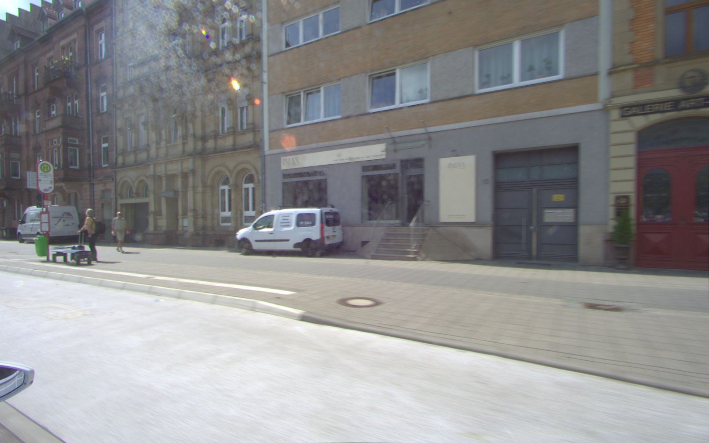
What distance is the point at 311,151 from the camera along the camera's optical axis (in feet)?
52.7

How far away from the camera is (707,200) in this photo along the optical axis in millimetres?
9593

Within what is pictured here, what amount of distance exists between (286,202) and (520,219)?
1019cm

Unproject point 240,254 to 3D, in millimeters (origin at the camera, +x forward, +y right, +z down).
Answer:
(14785, -4656, 1028)

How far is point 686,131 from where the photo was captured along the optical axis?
32.0 feet

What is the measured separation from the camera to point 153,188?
21.6m

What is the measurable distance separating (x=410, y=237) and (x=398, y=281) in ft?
15.9

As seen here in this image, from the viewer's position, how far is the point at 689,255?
9768mm

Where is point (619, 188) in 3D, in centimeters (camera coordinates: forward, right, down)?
(1024, 746, -108)

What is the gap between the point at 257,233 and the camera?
14.5 meters

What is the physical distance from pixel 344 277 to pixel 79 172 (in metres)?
26.6

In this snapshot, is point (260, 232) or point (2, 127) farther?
point (2, 127)

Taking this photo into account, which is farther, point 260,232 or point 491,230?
point 260,232

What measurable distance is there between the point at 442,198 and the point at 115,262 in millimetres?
11605

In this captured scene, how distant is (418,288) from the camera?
7303 mm

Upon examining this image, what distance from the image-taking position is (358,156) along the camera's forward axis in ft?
48.5

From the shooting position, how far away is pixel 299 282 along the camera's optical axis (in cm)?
775

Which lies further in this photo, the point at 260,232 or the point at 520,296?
the point at 260,232

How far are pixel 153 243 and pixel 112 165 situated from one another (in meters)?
7.10

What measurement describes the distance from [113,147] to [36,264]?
52.6 ft

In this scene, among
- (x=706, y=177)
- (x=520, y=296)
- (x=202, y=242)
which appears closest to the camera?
(x=520, y=296)

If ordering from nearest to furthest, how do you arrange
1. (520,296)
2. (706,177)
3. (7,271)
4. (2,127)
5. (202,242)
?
(520,296)
(706,177)
(7,271)
(202,242)
(2,127)

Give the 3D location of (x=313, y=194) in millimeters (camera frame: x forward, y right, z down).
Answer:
(23179, -2645, -2062)
